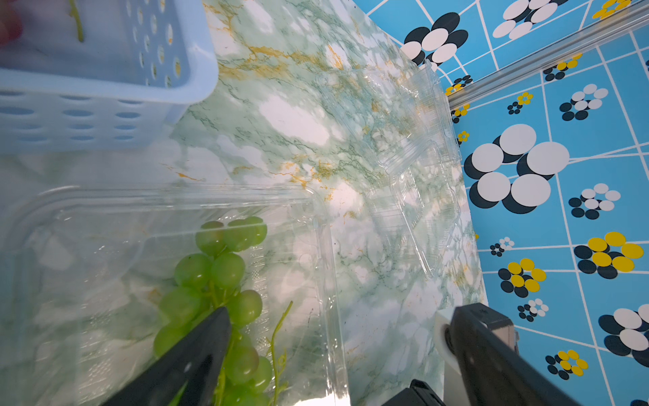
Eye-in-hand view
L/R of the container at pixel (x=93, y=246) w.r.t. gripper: left
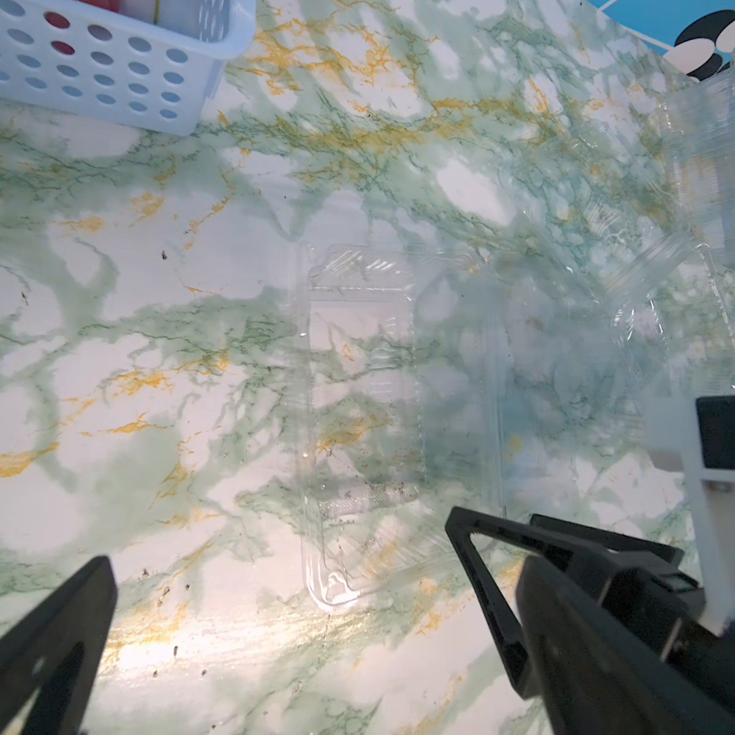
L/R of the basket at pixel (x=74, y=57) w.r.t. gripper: left
